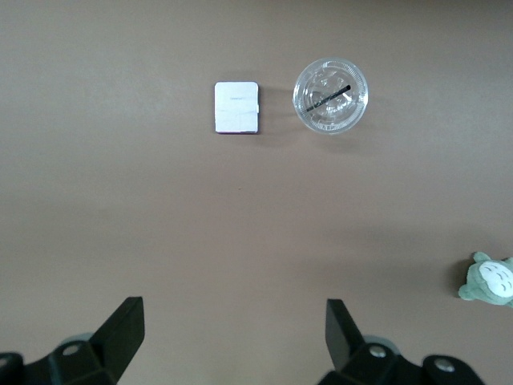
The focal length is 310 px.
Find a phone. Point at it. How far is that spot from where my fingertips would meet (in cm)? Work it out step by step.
Where the fingertips would meet: pixel (238, 306), depth ≈ 16.4 cm
Phone: pixel (236, 107), depth ≈ 53.9 cm
Ahead = object depth − fingertip depth = 53.9 − 16.4 = 37.5 cm
Right of the fingertips ≈ -2.7 cm
Down from the fingertips ≈ -21.0 cm
Total distance = √(ahead² + right² + down²) = √(37.5² + (-2.7)² + (-21.0)²) = 43.1 cm
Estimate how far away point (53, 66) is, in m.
0.551
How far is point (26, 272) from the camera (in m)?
0.615
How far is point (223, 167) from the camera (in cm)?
57.1
